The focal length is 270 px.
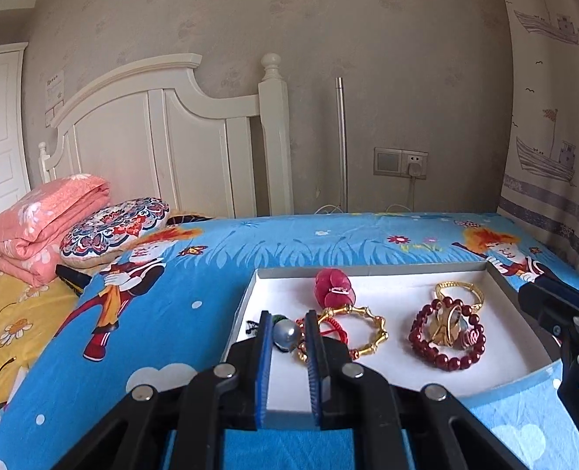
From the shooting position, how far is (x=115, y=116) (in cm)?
88.4

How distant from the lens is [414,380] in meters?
0.178

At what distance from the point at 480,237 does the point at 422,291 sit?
25.2 centimetres

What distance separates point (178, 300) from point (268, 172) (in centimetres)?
59.5

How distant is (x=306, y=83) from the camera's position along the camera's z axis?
2.474 ft

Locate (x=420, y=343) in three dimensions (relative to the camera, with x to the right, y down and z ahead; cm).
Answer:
(11.4, 9.3, 20.1)

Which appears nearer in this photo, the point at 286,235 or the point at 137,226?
the point at 286,235

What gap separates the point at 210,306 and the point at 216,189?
68.9 centimetres

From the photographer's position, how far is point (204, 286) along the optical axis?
12.81 inches

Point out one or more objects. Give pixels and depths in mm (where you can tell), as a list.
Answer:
- red bead bracelet [447, 337]
- blue cartoon bedsheet [212, 316]: 274 mm
- shallow white tray [508, 372]
- gold bamboo-style bangle [359, 333]

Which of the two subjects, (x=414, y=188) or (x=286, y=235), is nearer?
(x=286, y=235)

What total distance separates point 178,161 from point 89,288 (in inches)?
27.05

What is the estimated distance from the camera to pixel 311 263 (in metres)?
0.366

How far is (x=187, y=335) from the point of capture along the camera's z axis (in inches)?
9.67

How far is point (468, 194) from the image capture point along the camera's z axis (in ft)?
2.488

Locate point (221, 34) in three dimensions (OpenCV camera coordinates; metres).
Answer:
(-0.236, -0.711, 0.731)

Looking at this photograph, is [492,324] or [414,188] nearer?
[492,324]

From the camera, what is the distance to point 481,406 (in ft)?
0.456
